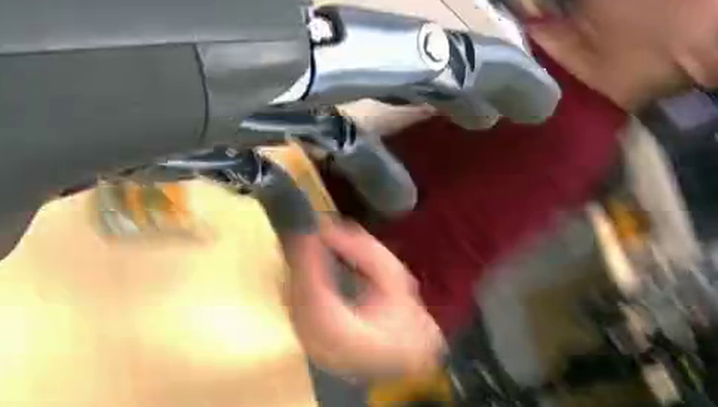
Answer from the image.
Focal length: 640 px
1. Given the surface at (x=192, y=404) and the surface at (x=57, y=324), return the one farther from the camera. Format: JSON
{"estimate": "surface at (x=192, y=404)"}
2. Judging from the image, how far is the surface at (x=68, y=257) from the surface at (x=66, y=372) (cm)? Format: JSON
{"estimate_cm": 6.4}
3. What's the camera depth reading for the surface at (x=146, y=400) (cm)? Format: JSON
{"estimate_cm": 36.5}
